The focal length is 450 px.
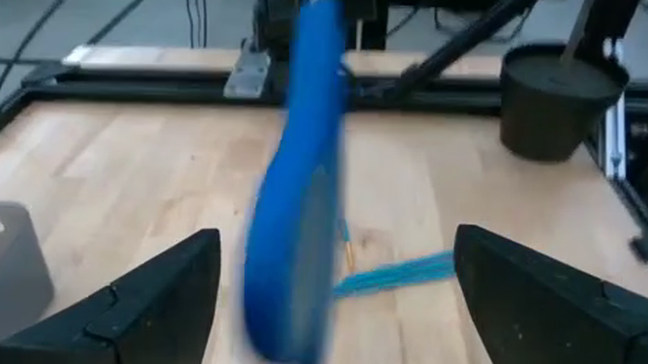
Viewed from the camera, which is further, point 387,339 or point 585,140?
point 585,140

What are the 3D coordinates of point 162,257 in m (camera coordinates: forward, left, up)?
(0.086, 0.031, -0.014)

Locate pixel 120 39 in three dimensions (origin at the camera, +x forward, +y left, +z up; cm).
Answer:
(266.0, 125.3, 87.8)

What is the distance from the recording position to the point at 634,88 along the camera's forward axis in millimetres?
595

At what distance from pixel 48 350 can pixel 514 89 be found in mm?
498

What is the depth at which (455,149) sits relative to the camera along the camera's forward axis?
0.529 meters

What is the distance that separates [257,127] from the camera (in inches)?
21.84

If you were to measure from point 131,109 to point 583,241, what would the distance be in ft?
1.765

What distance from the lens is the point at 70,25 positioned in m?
2.914

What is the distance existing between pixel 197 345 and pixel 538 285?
0.063 m

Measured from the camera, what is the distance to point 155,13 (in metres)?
2.957

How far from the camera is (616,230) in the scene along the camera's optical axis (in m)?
0.438

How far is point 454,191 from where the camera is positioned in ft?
1.559

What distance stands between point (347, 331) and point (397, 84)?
332mm

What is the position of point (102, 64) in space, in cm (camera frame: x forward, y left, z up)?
(64.9, 33.3, 17.6)

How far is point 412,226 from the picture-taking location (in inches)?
17.16

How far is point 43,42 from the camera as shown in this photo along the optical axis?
8.955ft

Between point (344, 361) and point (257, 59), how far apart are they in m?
0.440

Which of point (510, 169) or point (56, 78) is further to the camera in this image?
point (56, 78)

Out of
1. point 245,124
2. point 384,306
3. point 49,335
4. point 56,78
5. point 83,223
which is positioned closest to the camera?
point 49,335

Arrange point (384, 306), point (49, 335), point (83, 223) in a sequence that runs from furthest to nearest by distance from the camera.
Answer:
point (83, 223) → point (384, 306) → point (49, 335)

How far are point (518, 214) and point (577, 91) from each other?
0.131 metres

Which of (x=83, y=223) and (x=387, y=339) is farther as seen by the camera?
(x=83, y=223)
